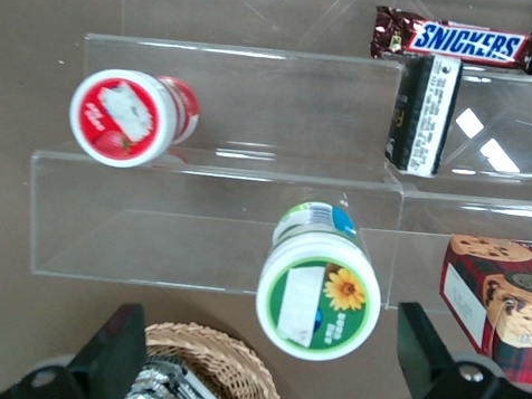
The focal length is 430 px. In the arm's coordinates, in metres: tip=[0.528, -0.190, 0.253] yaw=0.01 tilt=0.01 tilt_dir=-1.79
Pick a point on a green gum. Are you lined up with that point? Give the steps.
Green gum: pixel (317, 291)
Spot straight below the gripper: (278, 274)
Gap right in the picture ~ 0.017 m
Gap up in the picture ~ -0.007 m
Picture right, in the arm's axes = (cos(yaw), sin(yaw)) = (cos(0.01), sin(0.01)) = (1.000, 0.010)
Picture up, in the arm's axes = (-sin(yaw), cos(yaw)) = (-0.010, 1.000)
Move = gap right * picture right + gap up * picture up = 0.017 * (1.000, 0.010) + (-0.007) * (-0.010, 1.000) = (0.017, -0.007) m
Target = tip + move = (0.528, -0.190) + (0.017, -0.007) = (0.545, -0.197) m
Distance to move = sqrt(0.017**2 + (-0.007)**2) = 0.018 m
Lined up (within 0.02 m)? 0.018 < 0.02, so yes
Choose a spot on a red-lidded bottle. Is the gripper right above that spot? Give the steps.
Red-lidded bottle: pixel (130, 117)
Spot straight below the gripper: (278, 274)
Gap right in the picture ~ -0.083 m
Gap up in the picture ~ 0.066 m
Picture right, in the arm's axes = (cos(yaw), sin(yaw)) = (cos(0.01), sin(0.01)) = (1.000, 0.010)
Picture up, in the arm's axes = (-sin(yaw), cos(yaw)) = (-0.010, 1.000)
Move = gap right * picture right + gap up * picture up = -0.083 * (1.000, 0.010) + 0.066 * (-0.010, 1.000) = (-0.084, 0.065) m
Target = tip + move = (0.528, -0.190) + (-0.084, 0.065) = (0.444, -0.125) m
Distance to move = sqrt((-0.084)**2 + 0.065**2) = 0.106 m
Lined up (within 0.02 m)? 0.106 >= 0.02, so no
